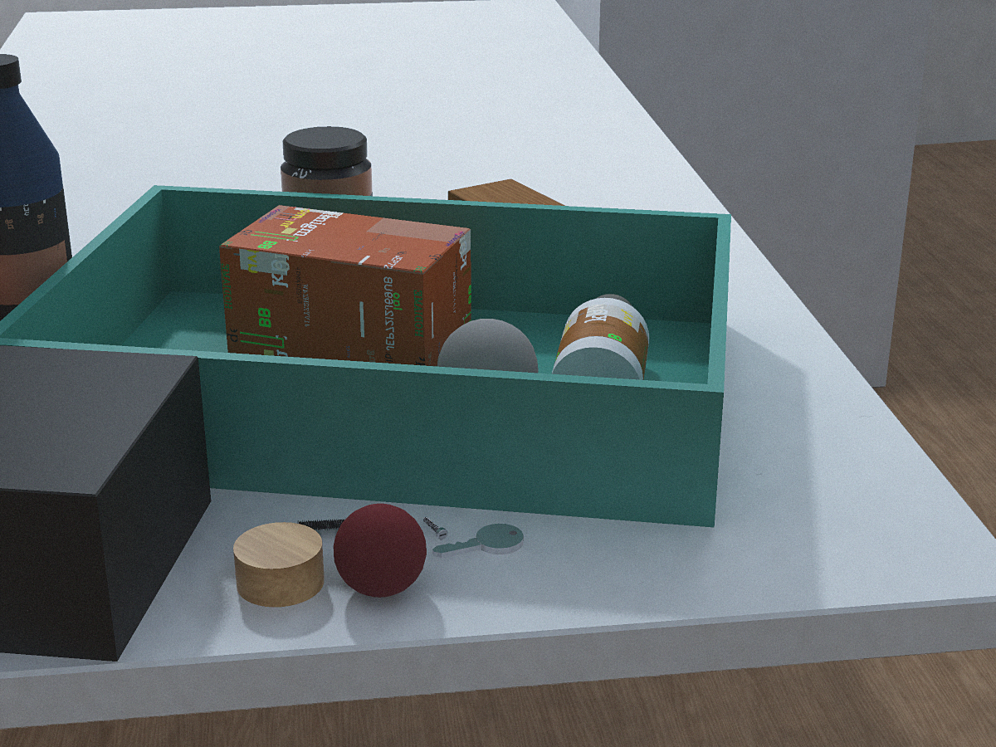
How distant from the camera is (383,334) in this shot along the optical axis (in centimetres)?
89.8

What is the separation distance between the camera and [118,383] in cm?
72.0

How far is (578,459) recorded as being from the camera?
29.85 inches

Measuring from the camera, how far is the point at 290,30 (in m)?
1.769

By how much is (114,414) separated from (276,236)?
0.842ft

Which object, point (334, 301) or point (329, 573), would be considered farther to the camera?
point (334, 301)

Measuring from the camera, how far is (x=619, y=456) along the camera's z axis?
754 millimetres

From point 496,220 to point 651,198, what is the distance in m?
0.276

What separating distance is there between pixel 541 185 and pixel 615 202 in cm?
7.1

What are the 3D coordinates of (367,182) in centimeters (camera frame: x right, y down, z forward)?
(-8.8, -12.9, 103.2)

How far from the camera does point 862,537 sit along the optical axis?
755 millimetres

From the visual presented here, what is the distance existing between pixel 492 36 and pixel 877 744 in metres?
0.894

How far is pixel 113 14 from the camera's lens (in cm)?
184.5

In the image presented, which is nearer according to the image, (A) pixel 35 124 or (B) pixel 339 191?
(A) pixel 35 124

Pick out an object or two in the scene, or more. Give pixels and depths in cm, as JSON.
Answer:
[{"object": "key", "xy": [486, 541], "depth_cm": 74.4}, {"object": "cylinder", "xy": [279, 564], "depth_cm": 69.3}]

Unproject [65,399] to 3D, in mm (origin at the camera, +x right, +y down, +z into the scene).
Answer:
(-199, 12, 705)

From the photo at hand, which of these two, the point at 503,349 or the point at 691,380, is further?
the point at 691,380

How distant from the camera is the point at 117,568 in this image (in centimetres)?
65.4
